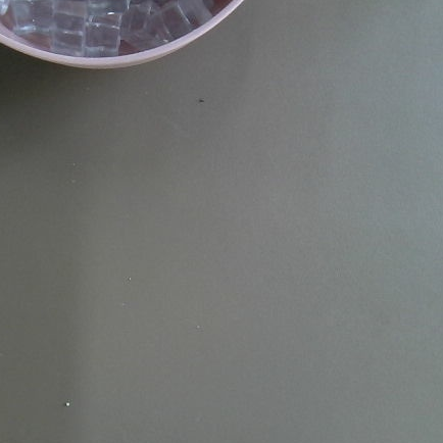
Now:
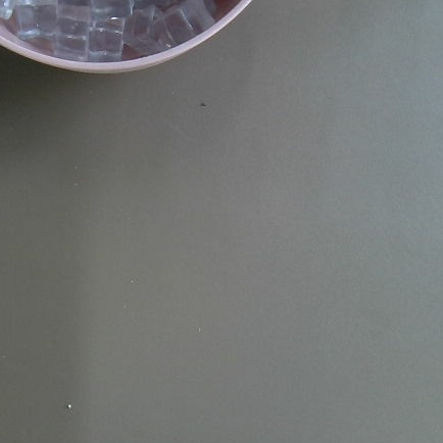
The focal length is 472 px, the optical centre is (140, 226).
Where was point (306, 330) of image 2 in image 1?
[306, 327]
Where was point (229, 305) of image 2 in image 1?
[227, 303]
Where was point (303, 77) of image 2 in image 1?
[302, 72]
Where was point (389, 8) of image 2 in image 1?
[388, 2]
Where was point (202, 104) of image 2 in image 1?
[200, 100]
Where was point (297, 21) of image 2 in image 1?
[295, 16]
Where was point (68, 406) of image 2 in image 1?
[67, 405]
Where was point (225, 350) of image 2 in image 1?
[223, 348]
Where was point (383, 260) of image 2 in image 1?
[383, 257]
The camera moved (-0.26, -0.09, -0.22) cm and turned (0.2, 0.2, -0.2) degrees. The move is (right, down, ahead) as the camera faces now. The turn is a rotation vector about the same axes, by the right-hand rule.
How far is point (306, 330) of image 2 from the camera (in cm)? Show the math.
Match in image 1: (306, 327)
Lens distortion: small
Without the rotation = (306, 327) rotated by (-0.2, -0.2, 0.2) degrees = (304, 329)
Disparity in x = 304 − 306 = -2 px, too small to triangulate
Estimated depth ≈ 34.2 cm
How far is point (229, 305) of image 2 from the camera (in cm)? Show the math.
Match in image 1: (227, 303)
Lens distortion: small
Without the rotation = (227, 303) rotated by (-0.2, -0.2, 0.2) degrees = (225, 305)
Disparity in x = 225 − 229 = -4 px, too small to triangulate
Estimated depth ≈ 34.1 cm
